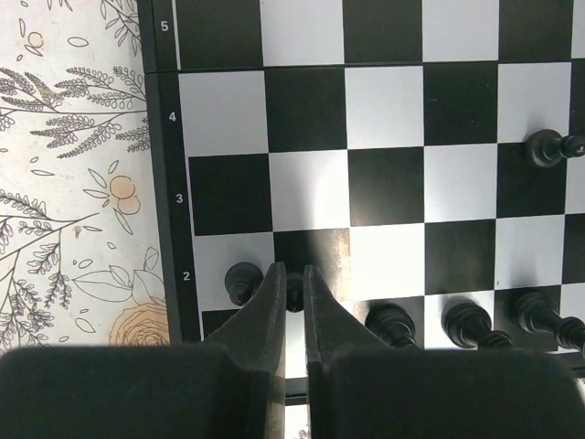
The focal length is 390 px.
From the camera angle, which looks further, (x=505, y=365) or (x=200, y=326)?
(x=200, y=326)

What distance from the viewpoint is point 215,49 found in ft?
0.495

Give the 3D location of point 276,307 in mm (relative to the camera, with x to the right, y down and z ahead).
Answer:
(-4, 22, 99)

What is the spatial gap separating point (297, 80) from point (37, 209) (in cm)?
12.4

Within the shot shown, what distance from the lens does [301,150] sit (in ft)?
0.516

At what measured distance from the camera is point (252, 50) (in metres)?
0.152

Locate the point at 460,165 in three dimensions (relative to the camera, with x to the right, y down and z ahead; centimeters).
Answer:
(7.0, -2.3, 16.1)

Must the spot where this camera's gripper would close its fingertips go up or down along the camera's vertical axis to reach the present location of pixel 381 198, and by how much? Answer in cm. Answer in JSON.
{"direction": "up", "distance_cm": 2.9}

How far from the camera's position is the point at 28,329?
0.582ft

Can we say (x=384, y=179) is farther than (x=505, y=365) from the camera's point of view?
Yes

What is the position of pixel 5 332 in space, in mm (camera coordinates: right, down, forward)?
(-128, 50, 177)

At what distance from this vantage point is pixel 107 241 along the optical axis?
17.4 centimetres

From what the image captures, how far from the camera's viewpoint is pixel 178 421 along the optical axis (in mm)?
30

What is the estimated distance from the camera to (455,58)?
0.510ft

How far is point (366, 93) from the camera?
15.6cm

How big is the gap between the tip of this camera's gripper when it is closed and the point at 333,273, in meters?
0.021

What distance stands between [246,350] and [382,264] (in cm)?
10.3

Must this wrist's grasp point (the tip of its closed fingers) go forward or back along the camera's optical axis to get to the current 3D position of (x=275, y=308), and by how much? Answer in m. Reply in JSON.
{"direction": "back", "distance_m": 0.051}

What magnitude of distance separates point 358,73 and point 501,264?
0.101 m

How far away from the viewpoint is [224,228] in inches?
6.29

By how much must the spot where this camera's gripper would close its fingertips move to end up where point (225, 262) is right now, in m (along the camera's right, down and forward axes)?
(-0.030, -0.003, 0.012)

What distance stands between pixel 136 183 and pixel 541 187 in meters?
0.174

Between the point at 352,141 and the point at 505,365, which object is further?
the point at 352,141

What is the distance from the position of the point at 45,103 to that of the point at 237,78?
0.083 meters

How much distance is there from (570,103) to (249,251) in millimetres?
148
